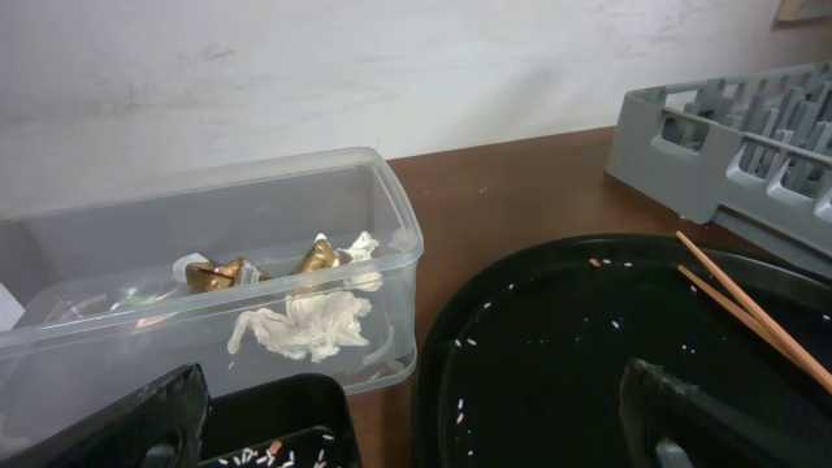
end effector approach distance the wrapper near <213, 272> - 0.229 m
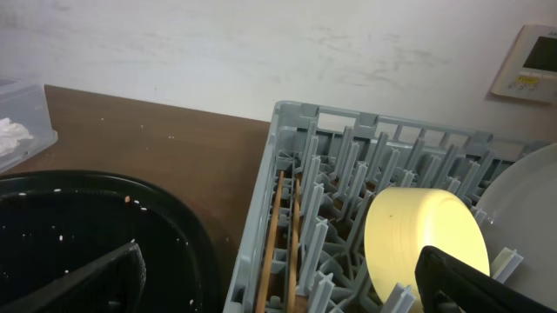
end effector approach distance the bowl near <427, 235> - 0.098 m
